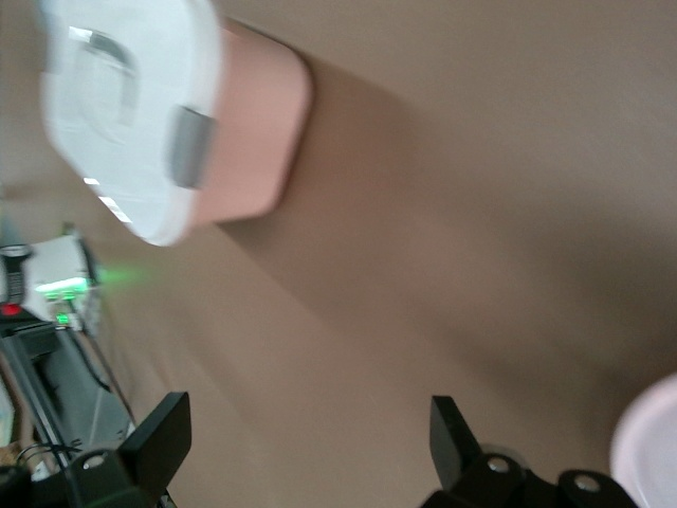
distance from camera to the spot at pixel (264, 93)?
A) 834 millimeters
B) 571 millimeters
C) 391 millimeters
C
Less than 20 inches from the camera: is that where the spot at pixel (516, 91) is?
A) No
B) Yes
B
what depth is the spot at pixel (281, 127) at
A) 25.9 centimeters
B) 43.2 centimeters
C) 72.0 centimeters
B
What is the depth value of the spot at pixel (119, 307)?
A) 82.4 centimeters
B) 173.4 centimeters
A
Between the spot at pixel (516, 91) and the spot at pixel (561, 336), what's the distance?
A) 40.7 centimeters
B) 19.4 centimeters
B
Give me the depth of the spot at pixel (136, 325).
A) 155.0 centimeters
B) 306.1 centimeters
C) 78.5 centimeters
C
